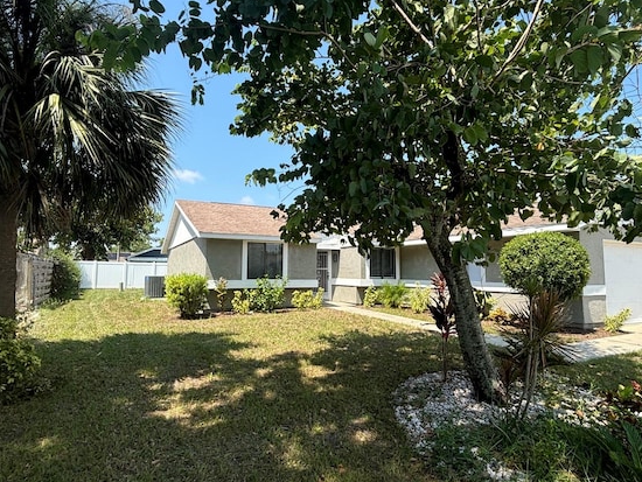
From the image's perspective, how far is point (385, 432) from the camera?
4.31 meters

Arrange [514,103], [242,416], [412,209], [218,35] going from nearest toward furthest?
[218,35]
[412,209]
[514,103]
[242,416]

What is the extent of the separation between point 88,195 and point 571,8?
6.46 m

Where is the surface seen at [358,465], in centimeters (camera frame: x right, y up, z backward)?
(35, -208, -366)

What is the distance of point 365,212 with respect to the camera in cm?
359

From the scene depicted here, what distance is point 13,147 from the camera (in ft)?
17.2

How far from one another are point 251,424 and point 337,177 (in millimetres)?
3071

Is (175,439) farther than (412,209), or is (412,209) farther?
(175,439)

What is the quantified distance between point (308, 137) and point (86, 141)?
3.62 meters

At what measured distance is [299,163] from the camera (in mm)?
4944

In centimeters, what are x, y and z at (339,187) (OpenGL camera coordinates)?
(14, 43, -312)

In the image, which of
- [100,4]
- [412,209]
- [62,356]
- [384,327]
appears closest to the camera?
[412,209]

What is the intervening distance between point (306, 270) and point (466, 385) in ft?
35.5

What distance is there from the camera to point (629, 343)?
9.11 metres

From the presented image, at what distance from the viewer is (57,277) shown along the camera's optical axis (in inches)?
708

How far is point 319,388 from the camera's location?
5.72 meters

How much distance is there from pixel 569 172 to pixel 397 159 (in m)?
1.36

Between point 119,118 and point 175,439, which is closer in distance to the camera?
point 175,439

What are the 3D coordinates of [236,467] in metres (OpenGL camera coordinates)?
(-0.77, -2.07, -3.58)

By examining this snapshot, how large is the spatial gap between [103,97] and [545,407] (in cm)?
694

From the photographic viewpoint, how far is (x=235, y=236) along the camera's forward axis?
1435cm

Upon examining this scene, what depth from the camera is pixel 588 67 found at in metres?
2.31

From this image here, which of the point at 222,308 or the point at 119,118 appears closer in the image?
the point at 119,118
